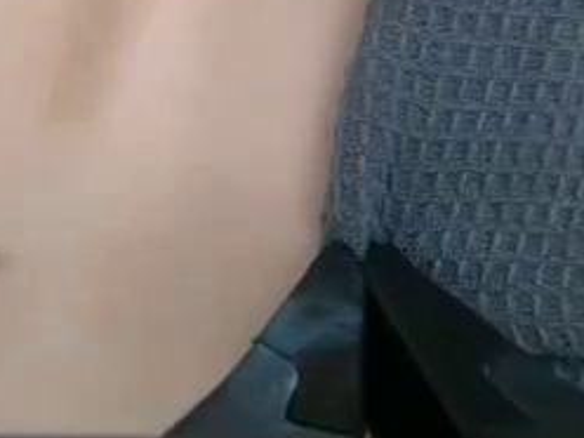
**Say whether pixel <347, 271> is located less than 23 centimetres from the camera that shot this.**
yep

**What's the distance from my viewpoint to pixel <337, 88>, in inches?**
4.4 inches

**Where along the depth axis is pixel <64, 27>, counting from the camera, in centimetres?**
10.8 centimetres

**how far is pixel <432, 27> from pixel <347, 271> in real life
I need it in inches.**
1.6 inches

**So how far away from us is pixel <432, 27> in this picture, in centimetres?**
11.2 centimetres

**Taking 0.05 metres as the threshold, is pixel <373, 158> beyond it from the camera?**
yep

